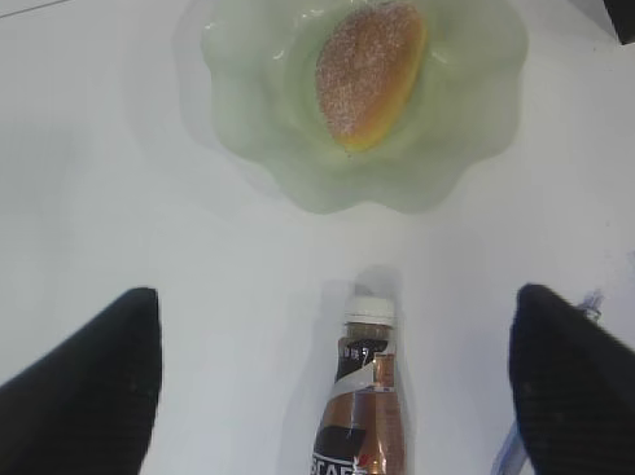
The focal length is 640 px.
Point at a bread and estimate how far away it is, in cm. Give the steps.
Position in the image: (371, 55)
Endpoints: (337, 142), (394, 1)
Apparent size = √((394 - 337)² + (142 - 1)²) = 152 px
Actual size ≈ 10.4 cm
Distance from the camera = focal length × actual size / apparent size = 640 × 10.4 / 152 = 43.8 cm
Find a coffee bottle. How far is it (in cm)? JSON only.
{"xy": [359, 440], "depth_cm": 37.5}
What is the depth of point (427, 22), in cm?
47.7
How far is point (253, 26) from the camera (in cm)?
45.9
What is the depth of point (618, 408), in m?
0.081
